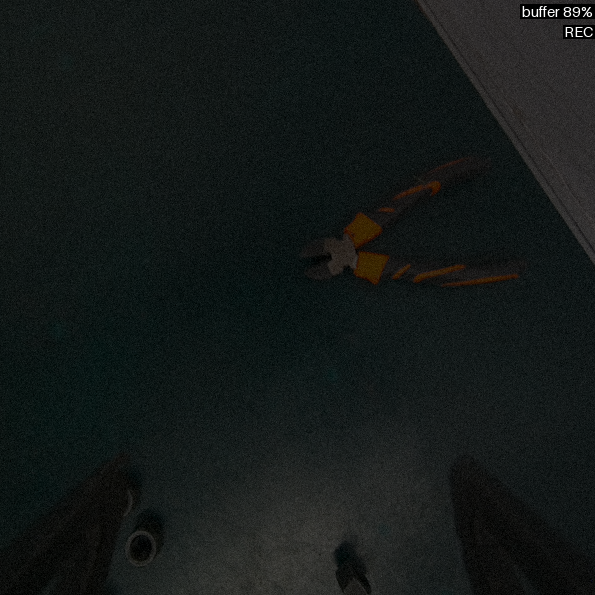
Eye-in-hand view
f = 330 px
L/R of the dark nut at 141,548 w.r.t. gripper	left
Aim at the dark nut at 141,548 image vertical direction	down
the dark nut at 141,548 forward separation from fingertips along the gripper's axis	0.068 m
